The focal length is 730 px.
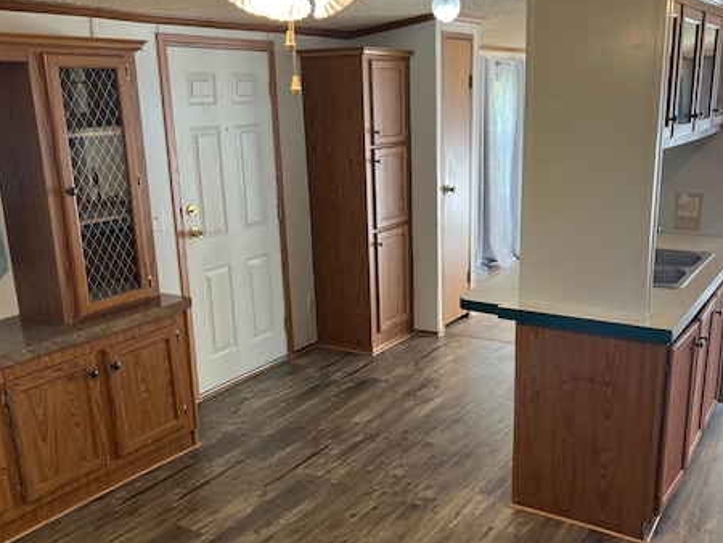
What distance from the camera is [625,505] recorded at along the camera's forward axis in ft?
8.87

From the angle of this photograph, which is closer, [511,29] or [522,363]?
[522,363]

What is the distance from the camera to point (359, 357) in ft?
15.9

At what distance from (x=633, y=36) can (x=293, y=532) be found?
7.23 ft

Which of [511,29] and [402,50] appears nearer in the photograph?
[402,50]

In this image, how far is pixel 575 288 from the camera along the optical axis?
267cm

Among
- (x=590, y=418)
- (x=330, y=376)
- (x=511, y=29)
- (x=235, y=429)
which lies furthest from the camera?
(x=511, y=29)

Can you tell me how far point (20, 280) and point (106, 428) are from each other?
0.74m

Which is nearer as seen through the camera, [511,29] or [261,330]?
[261,330]

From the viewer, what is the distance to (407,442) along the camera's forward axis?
3600 millimetres

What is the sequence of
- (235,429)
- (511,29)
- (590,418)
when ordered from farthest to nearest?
(511,29) > (235,429) > (590,418)

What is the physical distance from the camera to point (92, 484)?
3.19 metres

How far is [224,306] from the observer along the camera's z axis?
4376 mm

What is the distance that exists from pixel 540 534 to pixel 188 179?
102 inches

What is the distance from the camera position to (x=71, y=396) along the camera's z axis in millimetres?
3018

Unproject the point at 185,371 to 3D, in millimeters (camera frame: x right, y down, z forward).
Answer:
(-830, 478, 3517)

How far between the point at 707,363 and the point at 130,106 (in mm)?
2816

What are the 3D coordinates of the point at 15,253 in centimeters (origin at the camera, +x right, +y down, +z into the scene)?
(-147, -7, 323)

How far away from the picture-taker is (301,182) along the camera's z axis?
4833 mm

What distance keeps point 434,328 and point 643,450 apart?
8.64 ft

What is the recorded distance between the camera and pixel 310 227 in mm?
4935

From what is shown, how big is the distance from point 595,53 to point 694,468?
1916 mm

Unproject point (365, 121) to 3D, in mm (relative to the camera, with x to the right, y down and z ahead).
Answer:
(29, -912, 4544)
